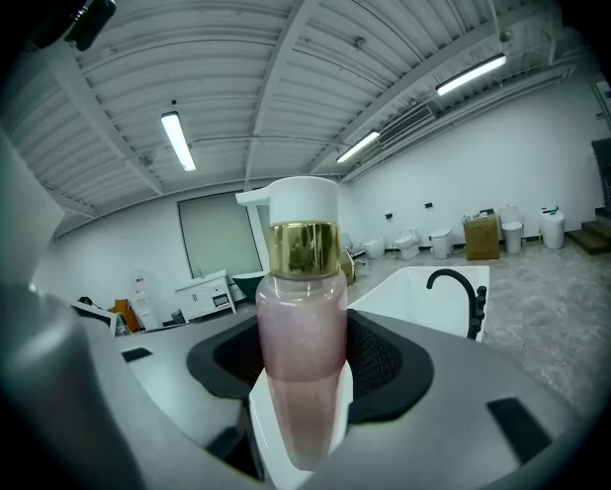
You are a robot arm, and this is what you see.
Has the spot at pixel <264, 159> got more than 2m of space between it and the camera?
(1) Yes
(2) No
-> 1
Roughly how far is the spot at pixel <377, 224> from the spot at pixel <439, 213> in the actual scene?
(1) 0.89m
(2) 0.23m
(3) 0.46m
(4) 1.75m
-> 4
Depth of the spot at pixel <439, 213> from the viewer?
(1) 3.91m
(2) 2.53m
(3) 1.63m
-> 2
